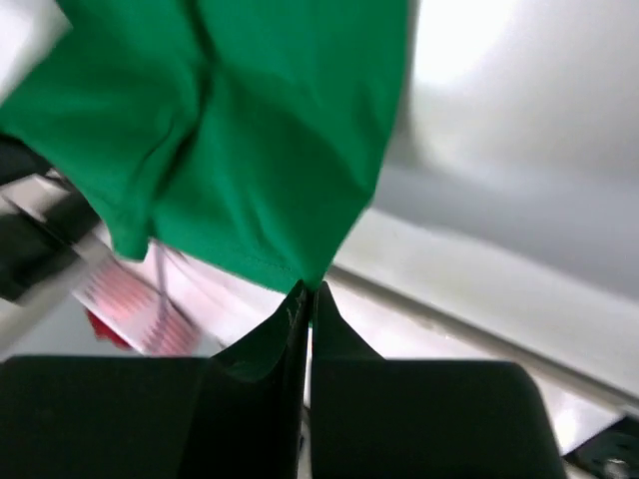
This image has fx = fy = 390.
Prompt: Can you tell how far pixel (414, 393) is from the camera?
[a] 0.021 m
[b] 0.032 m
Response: b

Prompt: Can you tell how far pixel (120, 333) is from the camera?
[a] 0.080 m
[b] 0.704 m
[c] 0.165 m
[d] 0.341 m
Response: b

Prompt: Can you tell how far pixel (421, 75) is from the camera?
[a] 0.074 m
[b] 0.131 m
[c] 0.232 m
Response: b

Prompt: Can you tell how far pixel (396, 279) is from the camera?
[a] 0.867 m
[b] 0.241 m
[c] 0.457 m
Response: b

